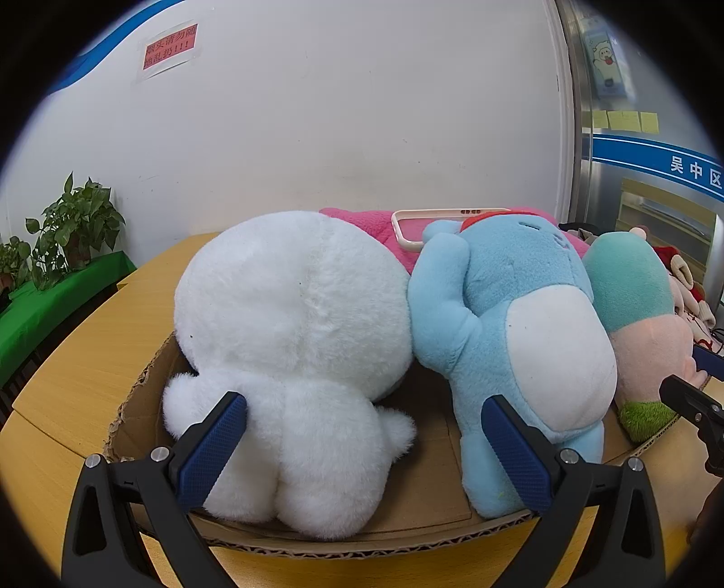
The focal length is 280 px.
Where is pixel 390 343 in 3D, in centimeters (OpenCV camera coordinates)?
(1.3, 1.5, 13.2)

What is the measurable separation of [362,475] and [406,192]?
80.5 cm

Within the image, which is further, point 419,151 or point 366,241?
point 419,151

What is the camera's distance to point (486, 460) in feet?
0.365

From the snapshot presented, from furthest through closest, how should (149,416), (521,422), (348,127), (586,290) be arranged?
(348,127)
(586,290)
(149,416)
(521,422)

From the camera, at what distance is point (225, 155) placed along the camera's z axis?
670 mm

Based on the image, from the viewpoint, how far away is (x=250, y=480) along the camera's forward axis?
9.6 centimetres

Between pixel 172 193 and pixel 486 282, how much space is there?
3.201ft

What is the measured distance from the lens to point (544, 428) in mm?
106

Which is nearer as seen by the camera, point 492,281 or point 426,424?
point 492,281

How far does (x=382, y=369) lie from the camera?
0.131 m

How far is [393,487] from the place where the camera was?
0.462 ft

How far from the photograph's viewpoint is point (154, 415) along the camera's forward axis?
0.361 ft

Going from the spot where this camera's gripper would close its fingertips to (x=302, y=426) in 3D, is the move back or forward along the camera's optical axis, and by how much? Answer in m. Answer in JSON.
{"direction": "back", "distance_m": 0.026}

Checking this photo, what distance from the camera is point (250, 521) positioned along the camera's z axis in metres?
0.097

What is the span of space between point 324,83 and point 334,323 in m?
0.818

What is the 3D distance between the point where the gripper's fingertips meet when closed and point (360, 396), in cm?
0.7

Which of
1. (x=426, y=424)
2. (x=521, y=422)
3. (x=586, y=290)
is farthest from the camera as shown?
(x=426, y=424)

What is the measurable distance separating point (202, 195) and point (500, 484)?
966 millimetres

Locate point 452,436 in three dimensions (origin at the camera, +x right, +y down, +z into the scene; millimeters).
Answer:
(61, 84, 170)

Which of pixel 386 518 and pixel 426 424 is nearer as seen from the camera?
pixel 386 518

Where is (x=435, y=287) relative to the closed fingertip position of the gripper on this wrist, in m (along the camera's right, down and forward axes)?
(0.039, -0.048, 0.016)

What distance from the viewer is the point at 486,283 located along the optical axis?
147 mm

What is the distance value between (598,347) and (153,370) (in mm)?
241

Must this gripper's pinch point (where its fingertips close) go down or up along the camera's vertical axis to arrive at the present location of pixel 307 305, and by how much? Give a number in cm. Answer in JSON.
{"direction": "up", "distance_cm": 3.8}

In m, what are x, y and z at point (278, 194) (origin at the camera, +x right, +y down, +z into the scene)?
(-0.253, -0.354, 0.752)

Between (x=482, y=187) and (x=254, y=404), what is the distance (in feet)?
2.951
